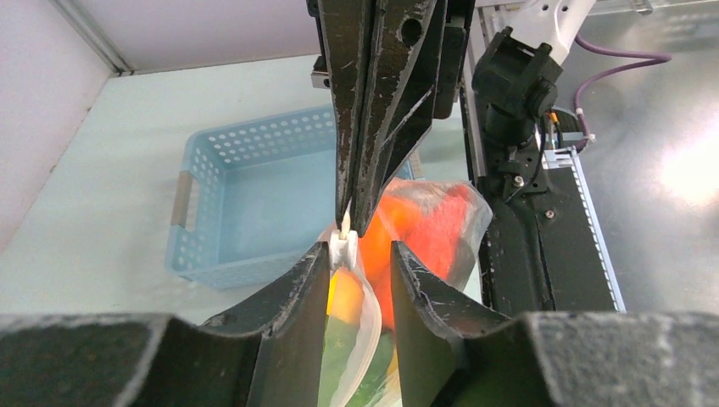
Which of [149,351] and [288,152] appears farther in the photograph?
[288,152]

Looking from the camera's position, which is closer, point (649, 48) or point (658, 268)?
point (658, 268)

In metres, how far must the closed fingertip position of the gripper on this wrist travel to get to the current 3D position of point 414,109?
0.068

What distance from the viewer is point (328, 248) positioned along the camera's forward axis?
136 millimetres

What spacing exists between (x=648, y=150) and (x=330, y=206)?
418 millimetres

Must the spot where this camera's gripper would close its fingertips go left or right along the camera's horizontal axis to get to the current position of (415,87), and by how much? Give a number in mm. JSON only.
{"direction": "right", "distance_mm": 25}

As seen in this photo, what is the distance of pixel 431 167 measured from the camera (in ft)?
1.668

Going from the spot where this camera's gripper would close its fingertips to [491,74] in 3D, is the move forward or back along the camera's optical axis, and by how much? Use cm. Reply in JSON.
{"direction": "forward", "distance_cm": 25.4}

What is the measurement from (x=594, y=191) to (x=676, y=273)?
11.9 cm

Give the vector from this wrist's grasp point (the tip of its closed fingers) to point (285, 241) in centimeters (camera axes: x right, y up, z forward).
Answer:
(-10.0, -3.0, 33.4)

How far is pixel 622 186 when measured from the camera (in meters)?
0.443

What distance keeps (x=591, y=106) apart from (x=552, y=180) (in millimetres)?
148

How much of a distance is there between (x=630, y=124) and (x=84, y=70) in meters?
0.967

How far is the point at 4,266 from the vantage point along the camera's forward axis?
21.53 inches

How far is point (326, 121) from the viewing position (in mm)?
506

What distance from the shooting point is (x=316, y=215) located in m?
0.495

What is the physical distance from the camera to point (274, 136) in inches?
20.28

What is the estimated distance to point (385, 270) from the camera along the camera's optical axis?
0.229 metres

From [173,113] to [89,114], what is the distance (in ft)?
0.639

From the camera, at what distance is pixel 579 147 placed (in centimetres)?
47.9

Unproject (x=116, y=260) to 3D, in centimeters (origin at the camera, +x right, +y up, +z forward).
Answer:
(-35.1, -8.1, 51.7)

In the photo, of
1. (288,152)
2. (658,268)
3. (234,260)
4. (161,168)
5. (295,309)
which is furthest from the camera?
(161,168)

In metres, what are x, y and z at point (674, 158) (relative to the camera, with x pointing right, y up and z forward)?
(0.390, 0.056, 0.450)

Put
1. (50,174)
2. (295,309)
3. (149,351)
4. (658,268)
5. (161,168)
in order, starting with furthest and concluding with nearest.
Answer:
(50,174), (161,168), (658,268), (295,309), (149,351)

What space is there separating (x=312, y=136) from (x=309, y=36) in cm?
31.4

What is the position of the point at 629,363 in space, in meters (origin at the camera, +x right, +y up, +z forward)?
(0.023, -0.014, 0.031)

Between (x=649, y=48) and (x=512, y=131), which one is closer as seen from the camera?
(x=512, y=131)
